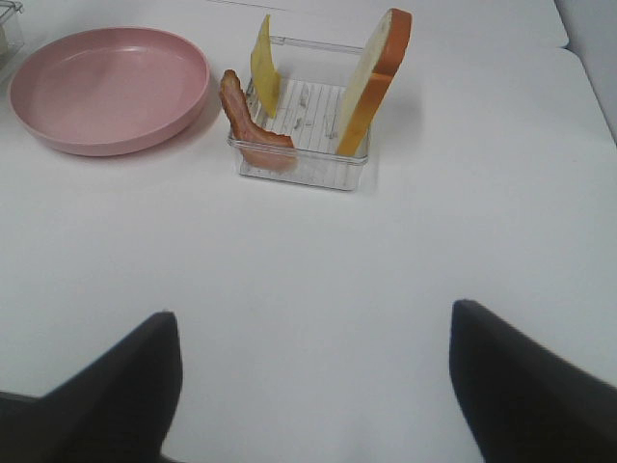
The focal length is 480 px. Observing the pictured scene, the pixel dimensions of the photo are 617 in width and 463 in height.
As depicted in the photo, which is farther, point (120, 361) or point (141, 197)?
point (141, 197)

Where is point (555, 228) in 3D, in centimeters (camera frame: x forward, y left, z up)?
(46.0, -23.4, -1.4)

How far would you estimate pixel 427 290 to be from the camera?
0.406 m

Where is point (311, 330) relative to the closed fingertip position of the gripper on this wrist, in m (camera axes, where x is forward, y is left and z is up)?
(0.256, -0.003, -0.060)

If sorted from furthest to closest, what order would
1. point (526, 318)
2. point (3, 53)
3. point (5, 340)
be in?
point (3, 53) > point (526, 318) > point (5, 340)

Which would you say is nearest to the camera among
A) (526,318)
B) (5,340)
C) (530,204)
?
(5,340)

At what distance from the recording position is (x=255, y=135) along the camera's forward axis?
0.455m

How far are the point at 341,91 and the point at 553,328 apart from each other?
0.343 metres

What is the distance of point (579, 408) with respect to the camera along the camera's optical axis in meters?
0.072

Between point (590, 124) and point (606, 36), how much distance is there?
0.127m

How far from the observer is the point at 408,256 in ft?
1.405

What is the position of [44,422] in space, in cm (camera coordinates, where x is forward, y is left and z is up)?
(7.3, 3.9, -3.1)

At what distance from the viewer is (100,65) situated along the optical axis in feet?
1.878

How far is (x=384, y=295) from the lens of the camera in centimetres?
40.0

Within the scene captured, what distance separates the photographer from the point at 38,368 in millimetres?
348

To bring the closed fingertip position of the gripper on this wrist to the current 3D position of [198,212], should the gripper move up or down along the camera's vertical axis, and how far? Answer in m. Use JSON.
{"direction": "up", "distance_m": 0.032}

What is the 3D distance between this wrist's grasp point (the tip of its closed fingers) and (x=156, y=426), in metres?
0.039

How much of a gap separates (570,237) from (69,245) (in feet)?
1.476

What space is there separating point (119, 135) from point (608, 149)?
528 mm

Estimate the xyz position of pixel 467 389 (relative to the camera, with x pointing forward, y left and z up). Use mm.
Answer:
(111, -36, -40)

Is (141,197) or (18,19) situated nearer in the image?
(141,197)

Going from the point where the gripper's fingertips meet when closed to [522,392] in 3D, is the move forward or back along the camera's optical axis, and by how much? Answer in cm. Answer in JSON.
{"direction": "back", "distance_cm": 3.4}

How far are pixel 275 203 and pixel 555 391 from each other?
39.0 cm

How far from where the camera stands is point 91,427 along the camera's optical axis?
0.242 feet

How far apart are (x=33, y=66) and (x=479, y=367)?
57.9 centimetres

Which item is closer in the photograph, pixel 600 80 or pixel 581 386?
pixel 581 386

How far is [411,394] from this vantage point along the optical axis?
13.72 inches
